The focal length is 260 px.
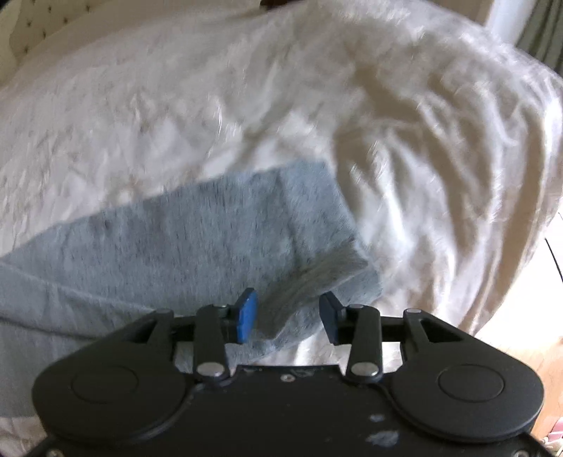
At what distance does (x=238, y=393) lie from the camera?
0.050 meters

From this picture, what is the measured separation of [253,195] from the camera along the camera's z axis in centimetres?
19.0

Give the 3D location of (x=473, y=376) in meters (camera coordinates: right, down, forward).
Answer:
(0.046, 0.034, 0.046)

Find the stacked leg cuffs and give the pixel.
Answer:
(327, 277)

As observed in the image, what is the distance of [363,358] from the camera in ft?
0.204

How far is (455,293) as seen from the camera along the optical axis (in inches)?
8.09

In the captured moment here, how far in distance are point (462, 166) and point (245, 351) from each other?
263 mm

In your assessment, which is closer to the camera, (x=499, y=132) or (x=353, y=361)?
(x=353, y=361)

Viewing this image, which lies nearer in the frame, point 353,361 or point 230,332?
point 353,361

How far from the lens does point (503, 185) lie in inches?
8.57

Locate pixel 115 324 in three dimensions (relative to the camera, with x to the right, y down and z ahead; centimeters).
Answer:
(-13.2, 6.7, 16.3)

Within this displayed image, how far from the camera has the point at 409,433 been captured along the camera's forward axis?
37 mm

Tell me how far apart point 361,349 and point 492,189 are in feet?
0.862

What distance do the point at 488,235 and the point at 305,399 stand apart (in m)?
0.265

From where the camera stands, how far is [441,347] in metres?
0.061

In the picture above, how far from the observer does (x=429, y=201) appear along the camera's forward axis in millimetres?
219

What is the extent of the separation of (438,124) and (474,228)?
0.118m

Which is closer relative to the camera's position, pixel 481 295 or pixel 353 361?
pixel 353 361
